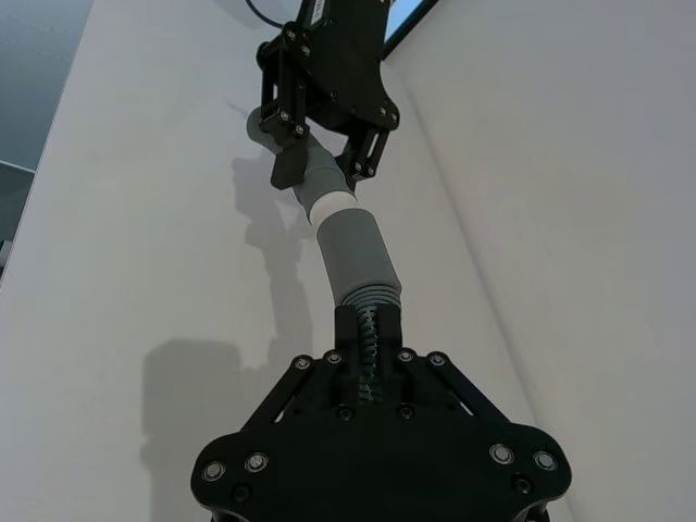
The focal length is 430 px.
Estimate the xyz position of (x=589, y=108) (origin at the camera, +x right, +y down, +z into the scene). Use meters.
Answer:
(0.286, -0.182, 0.505)

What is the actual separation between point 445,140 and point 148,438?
0.616 meters

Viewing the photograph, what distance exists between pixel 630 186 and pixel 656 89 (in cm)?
10.4

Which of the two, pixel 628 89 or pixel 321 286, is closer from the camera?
pixel 321 286

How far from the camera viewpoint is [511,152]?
23.02 inches

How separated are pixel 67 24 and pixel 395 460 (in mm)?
1080

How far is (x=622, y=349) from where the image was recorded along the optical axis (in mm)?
445

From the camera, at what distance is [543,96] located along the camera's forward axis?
0.558m

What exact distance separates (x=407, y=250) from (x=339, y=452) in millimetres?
398

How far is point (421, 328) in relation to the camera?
435mm

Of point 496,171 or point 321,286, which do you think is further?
point 496,171

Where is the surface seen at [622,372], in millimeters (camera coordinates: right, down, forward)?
(284, 116, 441)

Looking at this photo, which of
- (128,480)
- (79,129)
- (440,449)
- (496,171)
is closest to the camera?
(440,449)

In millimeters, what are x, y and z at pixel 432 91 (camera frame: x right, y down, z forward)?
(143, -294, 740)

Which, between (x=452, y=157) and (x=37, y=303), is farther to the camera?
(x=452, y=157)

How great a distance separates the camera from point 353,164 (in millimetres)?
249

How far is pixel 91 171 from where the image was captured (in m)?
0.279

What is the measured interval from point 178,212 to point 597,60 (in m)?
0.507

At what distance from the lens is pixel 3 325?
20.7 centimetres

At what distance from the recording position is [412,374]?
143 millimetres

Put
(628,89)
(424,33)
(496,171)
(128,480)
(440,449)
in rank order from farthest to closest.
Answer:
(424,33)
(496,171)
(628,89)
(128,480)
(440,449)

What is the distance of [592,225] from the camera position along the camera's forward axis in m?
0.483

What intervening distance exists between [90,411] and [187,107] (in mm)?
255
